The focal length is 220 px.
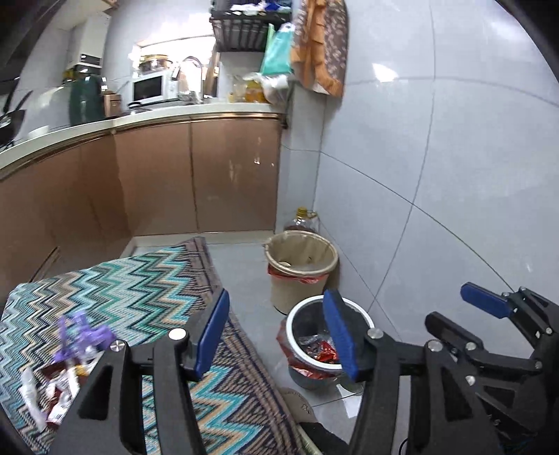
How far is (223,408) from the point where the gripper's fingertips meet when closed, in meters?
0.18

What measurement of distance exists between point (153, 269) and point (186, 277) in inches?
3.13

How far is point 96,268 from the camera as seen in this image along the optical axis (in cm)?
33.5

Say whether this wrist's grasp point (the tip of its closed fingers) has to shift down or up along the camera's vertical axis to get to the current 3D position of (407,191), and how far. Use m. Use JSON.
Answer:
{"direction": "up", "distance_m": 0.138}

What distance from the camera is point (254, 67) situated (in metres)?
1.21

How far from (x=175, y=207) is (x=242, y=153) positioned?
1.561ft

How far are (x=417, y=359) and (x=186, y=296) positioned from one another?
339 mm

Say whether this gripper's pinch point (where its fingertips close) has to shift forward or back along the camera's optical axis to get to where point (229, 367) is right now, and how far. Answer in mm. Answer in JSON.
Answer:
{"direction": "forward", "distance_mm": 98}

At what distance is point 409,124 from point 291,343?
1.948 ft

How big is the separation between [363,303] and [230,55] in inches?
67.05

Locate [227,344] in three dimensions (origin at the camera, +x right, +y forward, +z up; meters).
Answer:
(-0.066, 0.256, -0.145)

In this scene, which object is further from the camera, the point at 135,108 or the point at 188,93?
the point at 188,93

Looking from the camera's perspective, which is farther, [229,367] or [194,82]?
[194,82]

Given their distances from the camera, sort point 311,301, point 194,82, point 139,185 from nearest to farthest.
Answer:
1. point 311,301
2. point 139,185
3. point 194,82

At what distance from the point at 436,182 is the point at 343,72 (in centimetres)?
54.6

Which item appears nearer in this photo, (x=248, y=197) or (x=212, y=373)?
(x=212, y=373)

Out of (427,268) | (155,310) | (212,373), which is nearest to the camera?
(212,373)

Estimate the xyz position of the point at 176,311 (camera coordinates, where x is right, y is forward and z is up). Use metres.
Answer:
(-0.158, 0.296, -0.119)

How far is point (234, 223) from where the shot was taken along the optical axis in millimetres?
1222

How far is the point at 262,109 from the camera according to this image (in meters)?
0.91

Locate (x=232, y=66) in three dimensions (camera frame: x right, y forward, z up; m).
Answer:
(-0.318, 1.171, 1.220)

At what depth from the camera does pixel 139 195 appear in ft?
3.29

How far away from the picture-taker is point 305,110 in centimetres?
79.3

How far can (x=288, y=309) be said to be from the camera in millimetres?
836

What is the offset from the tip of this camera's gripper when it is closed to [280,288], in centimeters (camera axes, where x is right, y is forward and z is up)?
(1.6, 66.3, -16.5)

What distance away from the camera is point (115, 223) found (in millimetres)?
908

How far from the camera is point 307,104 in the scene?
0.78 m
